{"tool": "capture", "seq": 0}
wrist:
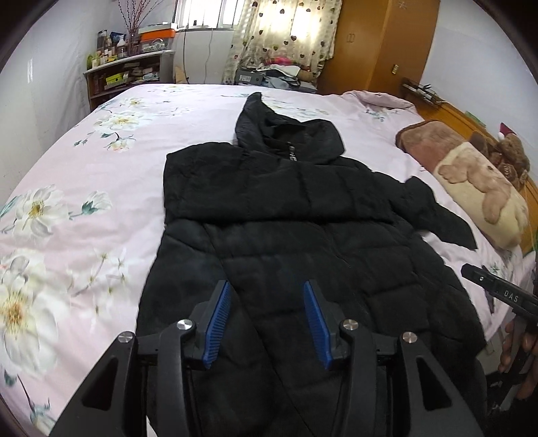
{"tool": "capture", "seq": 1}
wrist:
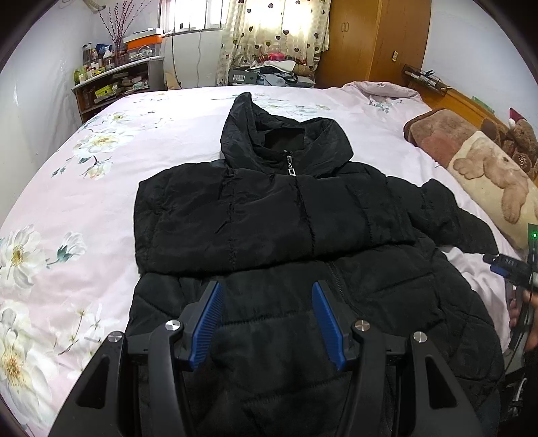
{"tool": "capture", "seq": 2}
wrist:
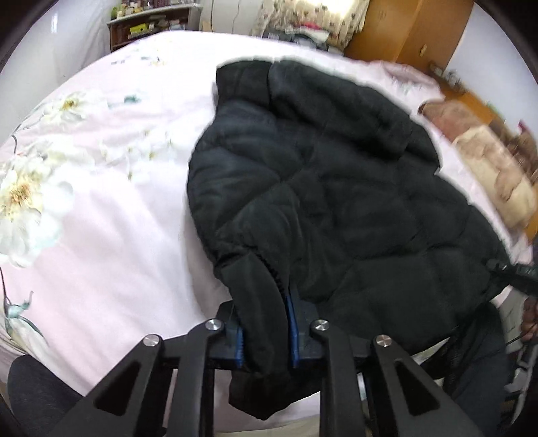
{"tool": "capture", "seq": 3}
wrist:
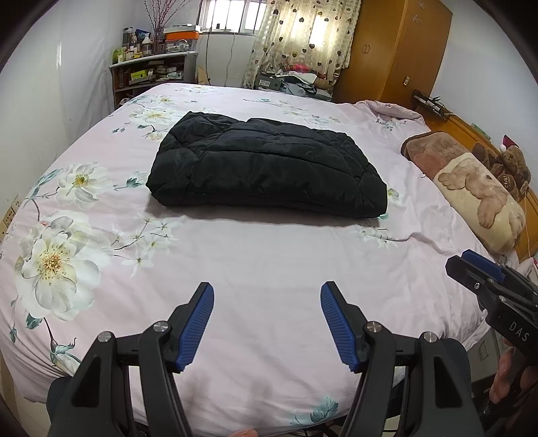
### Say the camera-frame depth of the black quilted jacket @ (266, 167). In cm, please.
Roughly 32.1 cm

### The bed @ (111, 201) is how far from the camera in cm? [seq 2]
Roughly 15.2 cm

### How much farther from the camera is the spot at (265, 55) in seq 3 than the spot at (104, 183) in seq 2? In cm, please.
119.6 cm

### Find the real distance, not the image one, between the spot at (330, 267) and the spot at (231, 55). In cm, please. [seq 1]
Roughly 176.1 cm

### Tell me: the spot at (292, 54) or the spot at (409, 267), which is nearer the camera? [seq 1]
The spot at (409, 267)

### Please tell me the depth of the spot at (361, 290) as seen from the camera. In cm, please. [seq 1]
Roughly 21.0 cm

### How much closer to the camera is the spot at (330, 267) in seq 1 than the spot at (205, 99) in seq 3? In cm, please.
52.2 cm

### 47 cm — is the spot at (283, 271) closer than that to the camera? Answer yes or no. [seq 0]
Yes

